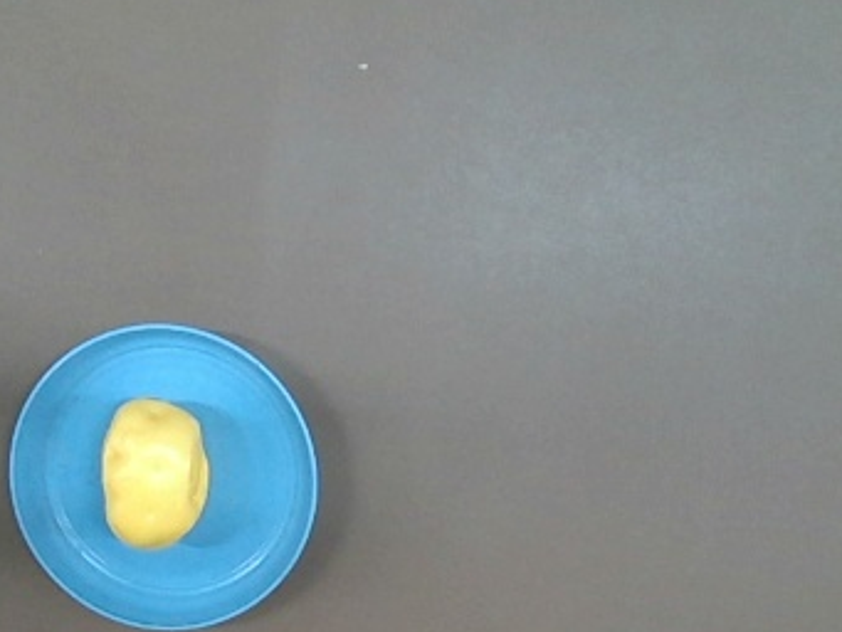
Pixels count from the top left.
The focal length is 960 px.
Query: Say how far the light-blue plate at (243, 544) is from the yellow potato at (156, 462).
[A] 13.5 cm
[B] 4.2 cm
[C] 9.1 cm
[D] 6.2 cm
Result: C
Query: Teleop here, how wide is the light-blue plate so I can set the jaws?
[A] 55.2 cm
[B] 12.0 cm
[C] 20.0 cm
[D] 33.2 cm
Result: C
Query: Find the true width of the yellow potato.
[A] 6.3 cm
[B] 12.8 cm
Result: A
